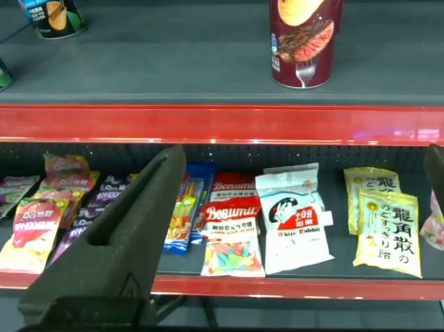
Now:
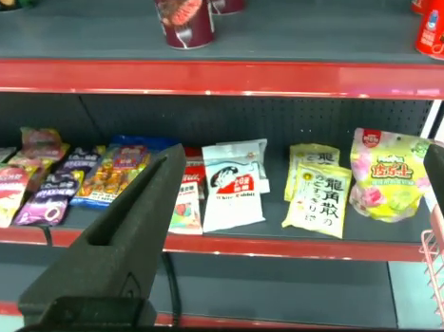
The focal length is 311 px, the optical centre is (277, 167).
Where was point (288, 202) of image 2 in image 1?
[355, 236]
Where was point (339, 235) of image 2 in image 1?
[418, 274]
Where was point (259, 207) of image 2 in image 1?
[325, 243]
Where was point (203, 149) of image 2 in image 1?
[256, 178]
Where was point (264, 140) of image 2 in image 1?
[316, 164]
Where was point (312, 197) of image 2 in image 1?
[382, 231]
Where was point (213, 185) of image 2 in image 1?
[273, 220]
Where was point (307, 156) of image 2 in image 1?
[366, 181]
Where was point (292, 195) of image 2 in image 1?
[358, 228]
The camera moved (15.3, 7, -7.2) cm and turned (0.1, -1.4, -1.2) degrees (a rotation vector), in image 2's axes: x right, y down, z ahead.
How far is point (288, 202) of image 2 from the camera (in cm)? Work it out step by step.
In image 1: (355, 236)
Lens distortion: small
Corrected for the turn = (355, 236) rotated by (-0.1, 1.4, 1.2) degrees = (362, 239)
Shift in x = 362 - 288 = 74 px
Pixels from centre = 362 - 277 = 85 px
Depth = (focal length · move right - pixels from centre · move ahead) / shift = (311 · 15.3 - 85 · (-7.2)) / 74 = (4758.3 - (-612)) / 74 = 5370.3 / 74 = 72.6 cm
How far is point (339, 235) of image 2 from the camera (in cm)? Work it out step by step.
In image 1: (418, 274)
Lens distortion: small
Corrected for the turn = (418, 274) rotated by (-0.1, 1.4, 1.2) degrees = (425, 279)
Shift in x = 425 - 339 = 86 px
Pixels from centre = 425 - 277 = 148 px
Depth = (focal length · move right - pixels from centre · move ahead) / shift = (311 · 15.3 - 148 · (-7.2)) / 86 = (4758.3 - (-1065.6)) / 86 = 5823.9 / 86 = 67.7 cm
